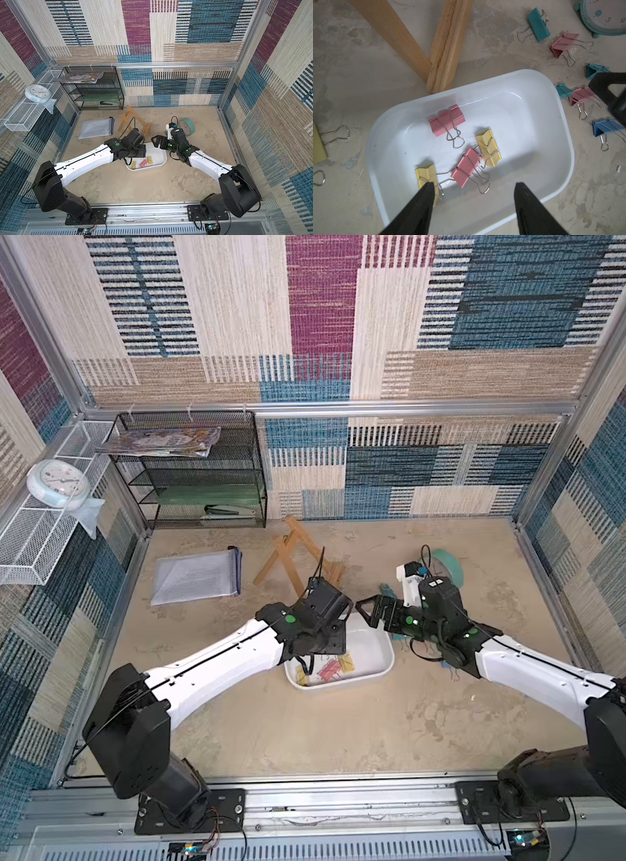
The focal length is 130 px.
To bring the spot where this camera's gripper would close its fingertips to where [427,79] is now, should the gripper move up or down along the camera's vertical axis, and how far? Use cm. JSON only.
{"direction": "up", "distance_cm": 9.4}

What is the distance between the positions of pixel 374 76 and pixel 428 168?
0.149 meters

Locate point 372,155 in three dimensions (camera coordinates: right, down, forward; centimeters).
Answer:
(-10.0, 3.7, 14.1)

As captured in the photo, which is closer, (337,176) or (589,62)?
(337,176)

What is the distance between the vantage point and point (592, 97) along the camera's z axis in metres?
0.250

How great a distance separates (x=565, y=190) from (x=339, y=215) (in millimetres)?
365

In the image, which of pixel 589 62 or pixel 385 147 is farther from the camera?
pixel 589 62

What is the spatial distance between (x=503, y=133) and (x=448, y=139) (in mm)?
92

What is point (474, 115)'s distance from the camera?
0.218m

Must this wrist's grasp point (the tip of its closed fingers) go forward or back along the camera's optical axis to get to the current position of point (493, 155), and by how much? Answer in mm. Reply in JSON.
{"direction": "forward", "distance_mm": 111}

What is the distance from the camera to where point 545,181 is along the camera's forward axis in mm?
192

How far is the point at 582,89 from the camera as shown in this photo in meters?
0.248

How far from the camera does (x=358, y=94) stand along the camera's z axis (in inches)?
7.72

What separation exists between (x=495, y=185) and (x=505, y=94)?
145 mm

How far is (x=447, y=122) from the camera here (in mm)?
198

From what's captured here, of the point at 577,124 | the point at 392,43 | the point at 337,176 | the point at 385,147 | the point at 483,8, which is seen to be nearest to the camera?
the point at 392,43

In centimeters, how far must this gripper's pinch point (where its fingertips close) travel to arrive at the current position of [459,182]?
10.9

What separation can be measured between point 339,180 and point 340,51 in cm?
16.9

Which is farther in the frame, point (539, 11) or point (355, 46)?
point (539, 11)

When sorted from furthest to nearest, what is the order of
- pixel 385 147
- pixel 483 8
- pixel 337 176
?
pixel 483 8 > pixel 337 176 > pixel 385 147

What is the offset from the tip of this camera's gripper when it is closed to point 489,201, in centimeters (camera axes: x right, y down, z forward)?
(2.5, 6.8, 10.0)

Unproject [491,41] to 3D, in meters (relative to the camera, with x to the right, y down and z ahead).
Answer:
(0.039, -0.124, 0.225)

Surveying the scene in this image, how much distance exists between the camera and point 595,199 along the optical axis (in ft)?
0.837

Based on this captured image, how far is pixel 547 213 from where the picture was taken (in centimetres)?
6.8

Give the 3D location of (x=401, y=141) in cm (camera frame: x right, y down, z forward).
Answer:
(-9.9, 3.3, 20.0)

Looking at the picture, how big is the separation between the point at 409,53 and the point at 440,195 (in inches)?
7.36

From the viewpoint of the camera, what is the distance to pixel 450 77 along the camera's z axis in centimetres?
16.3
